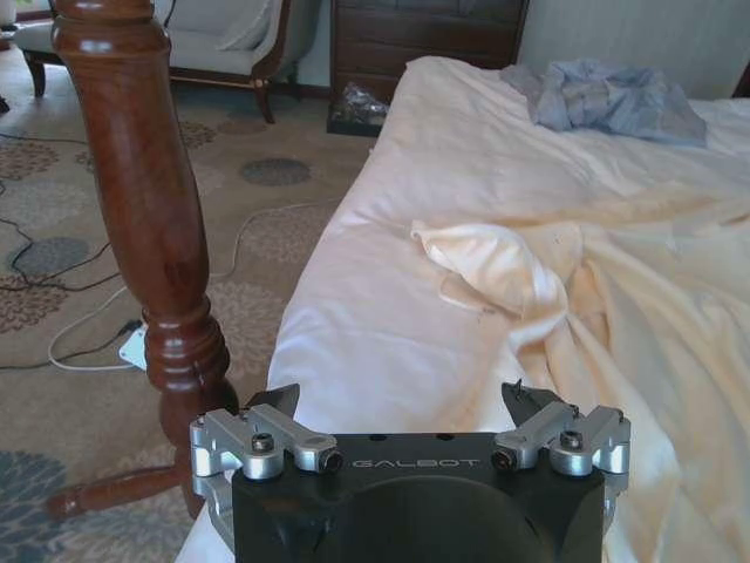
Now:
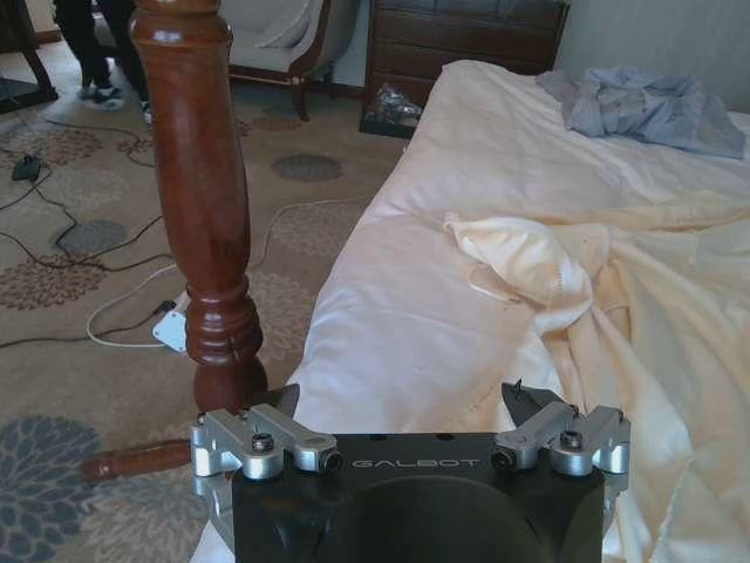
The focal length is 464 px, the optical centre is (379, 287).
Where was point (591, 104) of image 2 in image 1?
[555, 98]
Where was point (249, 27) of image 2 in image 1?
[208, 30]
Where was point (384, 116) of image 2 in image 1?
[352, 116]
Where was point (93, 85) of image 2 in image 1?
[46, 94]
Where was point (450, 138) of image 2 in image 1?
[416, 139]
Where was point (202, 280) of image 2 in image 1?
[158, 305]
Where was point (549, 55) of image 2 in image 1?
[512, 49]
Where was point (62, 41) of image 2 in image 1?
[12, 50]
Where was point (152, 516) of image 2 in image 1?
[126, 550]
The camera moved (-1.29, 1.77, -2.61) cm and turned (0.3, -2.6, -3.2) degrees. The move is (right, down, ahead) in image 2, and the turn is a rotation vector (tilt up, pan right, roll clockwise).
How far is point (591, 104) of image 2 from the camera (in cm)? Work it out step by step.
Same point in image 1: (555, 98)
Lens distortion: small
Without the rotation = (555, 98) rotated by (-0.3, 2.6, 3.2) degrees = (590, 108)
Shift in y = 108 − 104 = 4 px, too small to triangulate
Depth ≈ 102.4 cm
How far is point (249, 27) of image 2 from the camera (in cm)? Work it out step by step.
Same point in image 1: (208, 30)
Lens distortion: small
Without the rotation = (208, 30) rotated by (-0.3, 2.6, 3.2) degrees = (246, 29)
Shift in x = 246 − 249 = -3 px, too small to triangulate
Depth ≈ 322.2 cm
